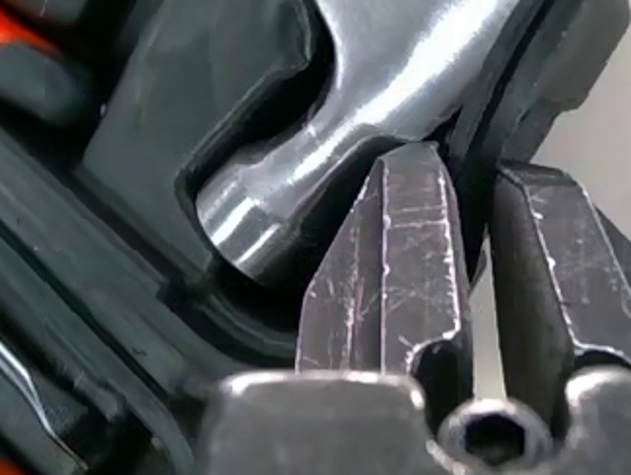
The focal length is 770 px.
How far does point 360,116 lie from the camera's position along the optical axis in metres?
0.101

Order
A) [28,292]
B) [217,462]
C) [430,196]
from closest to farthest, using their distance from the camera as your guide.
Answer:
[217,462] → [430,196] → [28,292]

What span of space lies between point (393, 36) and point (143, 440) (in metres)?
0.071

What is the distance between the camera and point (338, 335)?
62 mm

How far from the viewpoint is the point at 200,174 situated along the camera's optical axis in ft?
0.346

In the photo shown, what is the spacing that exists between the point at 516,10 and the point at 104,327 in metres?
0.070

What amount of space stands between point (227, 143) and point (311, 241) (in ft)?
0.056

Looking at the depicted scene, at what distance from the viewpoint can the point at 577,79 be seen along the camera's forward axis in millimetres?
87

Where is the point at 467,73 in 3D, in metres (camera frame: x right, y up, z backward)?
(0.020, 0.021, -0.097)

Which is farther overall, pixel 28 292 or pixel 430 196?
pixel 28 292

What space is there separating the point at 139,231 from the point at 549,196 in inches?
2.37

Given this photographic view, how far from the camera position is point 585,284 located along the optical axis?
0.200 feet

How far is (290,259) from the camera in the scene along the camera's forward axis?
0.103 m

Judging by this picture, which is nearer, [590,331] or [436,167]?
[590,331]

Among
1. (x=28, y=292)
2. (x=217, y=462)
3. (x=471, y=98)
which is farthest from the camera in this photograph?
(x=28, y=292)

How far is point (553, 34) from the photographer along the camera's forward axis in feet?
0.259

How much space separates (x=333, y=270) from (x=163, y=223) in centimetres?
4.6

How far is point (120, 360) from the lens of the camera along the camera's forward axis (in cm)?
11.2

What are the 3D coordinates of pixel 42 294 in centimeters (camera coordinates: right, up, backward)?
(-3.9, -0.8, -11.7)

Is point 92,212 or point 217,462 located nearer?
point 217,462

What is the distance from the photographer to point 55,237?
11.4 cm

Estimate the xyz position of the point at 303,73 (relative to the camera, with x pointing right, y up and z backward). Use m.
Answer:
(-0.002, 0.024, -0.110)

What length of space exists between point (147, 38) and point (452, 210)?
84mm
